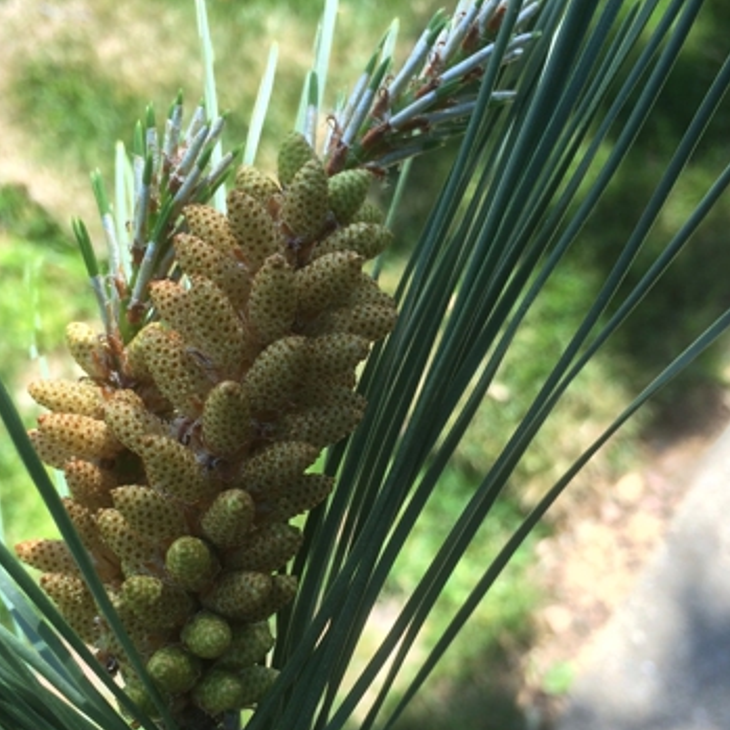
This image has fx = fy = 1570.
(1) How far away from the viewer does the yellow-green pollen cone at 216,431 sit in m?
Solution: Roughly 0.202 metres.
(2) How much distance separates the camera from the spot at pixel 34,676 in m?
Solution: Roughly 0.209 metres.
(3) Length of the straight line joining the spot at pixel 34,676 and the yellow-green pollen cone at 216,431 in m?
Solution: Roughly 0.041 metres.
(4) What depth does the camera see the spot at pixel 323,189 at in m?
Solution: Roughly 0.204 metres.
(5) Could you estimate how far the spot at pixel 216,346 is from the camera in m?
Solution: Roughly 0.205 metres.
(6) For this image, determine the depth of the spot at pixel 323,199. Measure in m.
Solution: Roughly 0.204 metres.
